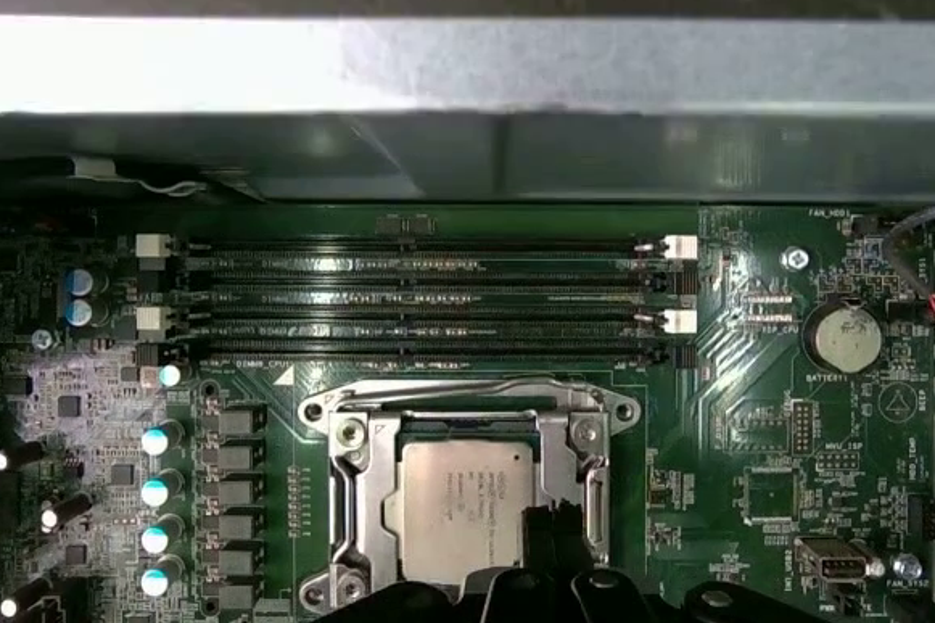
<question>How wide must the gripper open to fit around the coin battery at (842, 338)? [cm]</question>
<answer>2.3 cm.</answer>
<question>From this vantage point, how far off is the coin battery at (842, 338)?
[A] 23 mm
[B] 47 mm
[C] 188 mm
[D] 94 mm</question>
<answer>[C]</answer>
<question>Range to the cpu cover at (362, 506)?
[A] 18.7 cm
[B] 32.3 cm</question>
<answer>[A]</answer>
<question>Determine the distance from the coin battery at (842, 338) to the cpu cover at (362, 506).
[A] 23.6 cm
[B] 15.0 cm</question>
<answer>[B]</answer>
